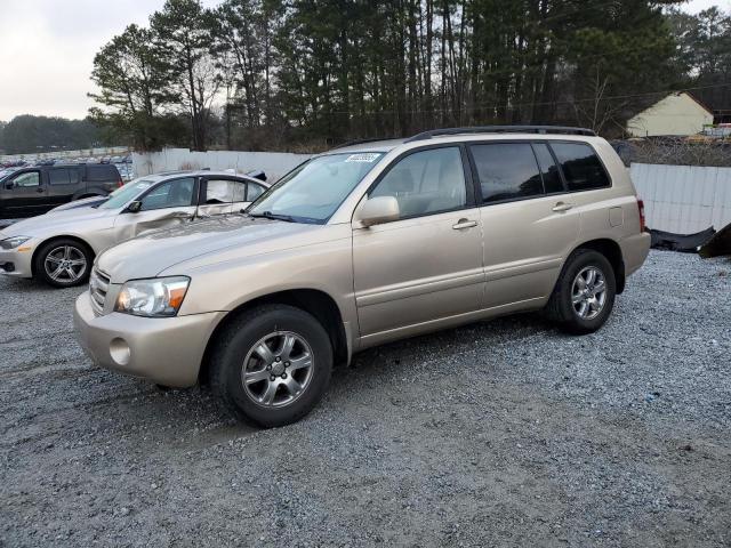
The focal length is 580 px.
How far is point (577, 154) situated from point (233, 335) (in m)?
3.59

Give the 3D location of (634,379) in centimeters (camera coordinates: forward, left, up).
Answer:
(436, -203, -80)

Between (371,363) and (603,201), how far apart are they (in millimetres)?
2590

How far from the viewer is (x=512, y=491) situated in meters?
3.01

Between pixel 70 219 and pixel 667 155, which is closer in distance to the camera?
pixel 70 219

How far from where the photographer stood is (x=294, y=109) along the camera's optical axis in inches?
1748

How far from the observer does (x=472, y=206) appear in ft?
14.7

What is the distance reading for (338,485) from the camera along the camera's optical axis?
10.2 feet

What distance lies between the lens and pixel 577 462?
128 inches

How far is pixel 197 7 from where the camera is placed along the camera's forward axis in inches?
2103

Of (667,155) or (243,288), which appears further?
(667,155)

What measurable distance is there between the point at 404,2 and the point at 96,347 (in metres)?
36.5

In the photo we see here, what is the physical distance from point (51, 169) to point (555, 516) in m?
14.5

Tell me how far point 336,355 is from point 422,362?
3.28 ft

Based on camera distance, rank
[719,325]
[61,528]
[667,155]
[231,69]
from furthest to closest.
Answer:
1. [231,69]
2. [667,155]
3. [719,325]
4. [61,528]

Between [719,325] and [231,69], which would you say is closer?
[719,325]

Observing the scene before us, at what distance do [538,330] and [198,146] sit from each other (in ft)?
190

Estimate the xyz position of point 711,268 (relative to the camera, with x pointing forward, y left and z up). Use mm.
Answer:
(8148, -4874, 72)

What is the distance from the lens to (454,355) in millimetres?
4953

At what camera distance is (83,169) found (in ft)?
47.9

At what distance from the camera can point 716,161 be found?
11.7 m

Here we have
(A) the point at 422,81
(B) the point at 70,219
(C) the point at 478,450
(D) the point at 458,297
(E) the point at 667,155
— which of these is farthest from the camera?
(A) the point at 422,81

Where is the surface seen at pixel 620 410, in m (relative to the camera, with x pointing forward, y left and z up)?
(3.87, -1.71, -0.92)
